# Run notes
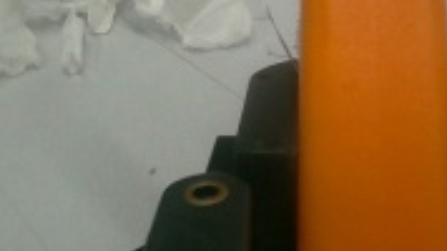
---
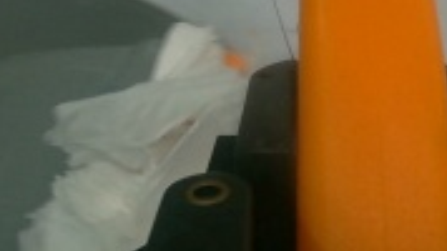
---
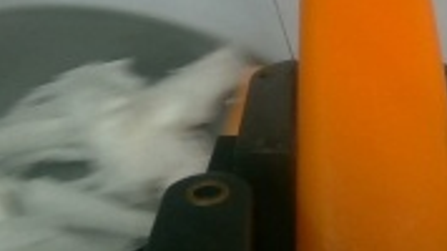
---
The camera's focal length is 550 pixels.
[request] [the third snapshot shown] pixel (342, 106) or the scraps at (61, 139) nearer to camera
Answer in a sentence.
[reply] The nearer to the camera, of pixel (342, 106) and the scraps at (61, 139), is pixel (342, 106).
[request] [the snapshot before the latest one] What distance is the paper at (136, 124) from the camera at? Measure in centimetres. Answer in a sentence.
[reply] Along the camera's viewing axis, the paper at (136, 124) is 17 centimeters out.
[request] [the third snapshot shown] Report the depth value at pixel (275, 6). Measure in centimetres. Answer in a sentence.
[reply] The camera depth at pixel (275, 6) is 18 centimeters.
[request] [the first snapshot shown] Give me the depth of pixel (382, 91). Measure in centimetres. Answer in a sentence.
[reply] From the lens, pixel (382, 91) is about 7 centimeters away.
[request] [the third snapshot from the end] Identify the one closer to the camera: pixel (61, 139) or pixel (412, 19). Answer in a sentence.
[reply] In the depth comparison of pixel (61, 139) and pixel (412, 19), the closer one is pixel (412, 19).
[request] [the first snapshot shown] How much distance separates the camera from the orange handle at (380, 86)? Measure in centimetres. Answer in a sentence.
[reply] The z-distance from the camera to the orange handle at (380, 86) is 7 centimeters.
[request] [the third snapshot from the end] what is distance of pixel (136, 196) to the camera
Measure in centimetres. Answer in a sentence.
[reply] Pixel (136, 196) is at a depth of 22 centimeters.
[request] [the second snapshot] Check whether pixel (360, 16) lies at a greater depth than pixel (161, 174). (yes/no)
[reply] no
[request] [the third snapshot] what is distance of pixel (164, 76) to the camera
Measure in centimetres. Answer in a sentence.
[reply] Seen from the camera, pixel (164, 76) lies at a depth of 18 centimeters.
